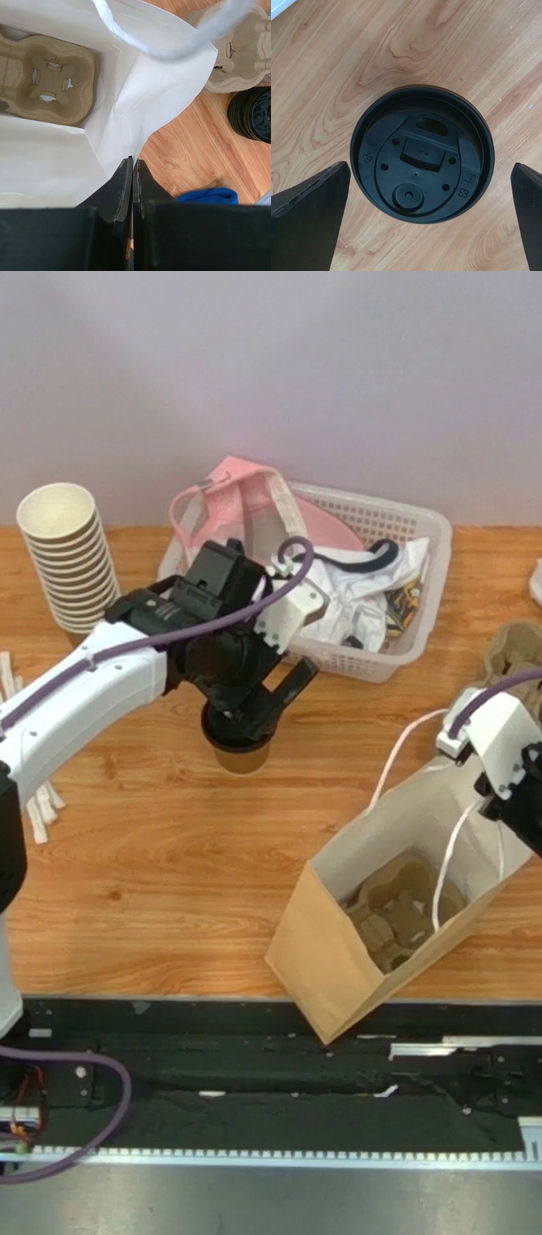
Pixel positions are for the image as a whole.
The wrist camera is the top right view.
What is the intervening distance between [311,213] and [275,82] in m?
0.212

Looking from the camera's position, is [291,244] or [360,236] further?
[360,236]

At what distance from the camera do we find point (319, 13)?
0.260 metres

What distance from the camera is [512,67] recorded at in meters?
0.246

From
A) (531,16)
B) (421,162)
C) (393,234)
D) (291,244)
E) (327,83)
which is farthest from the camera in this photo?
(393,234)

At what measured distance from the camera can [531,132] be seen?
25.8 cm

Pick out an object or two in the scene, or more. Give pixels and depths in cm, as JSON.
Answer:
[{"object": "round black lid", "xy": [422, 154], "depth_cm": 17.2}]

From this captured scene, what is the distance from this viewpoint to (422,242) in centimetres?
30.7

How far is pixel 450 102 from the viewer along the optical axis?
0.547ft

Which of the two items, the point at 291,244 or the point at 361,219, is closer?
the point at 291,244

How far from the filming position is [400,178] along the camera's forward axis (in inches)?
7.00

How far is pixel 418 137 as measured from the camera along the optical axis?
16.8 centimetres

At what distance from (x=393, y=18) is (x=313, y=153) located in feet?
0.484

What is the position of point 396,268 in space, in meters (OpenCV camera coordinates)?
(-0.010, 0.142, 0.321)

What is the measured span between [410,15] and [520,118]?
0.129 m

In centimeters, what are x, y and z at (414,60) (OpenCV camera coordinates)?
(0.7, -6.5, 25.8)

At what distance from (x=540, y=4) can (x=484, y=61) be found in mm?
62

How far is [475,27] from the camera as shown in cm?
24.3
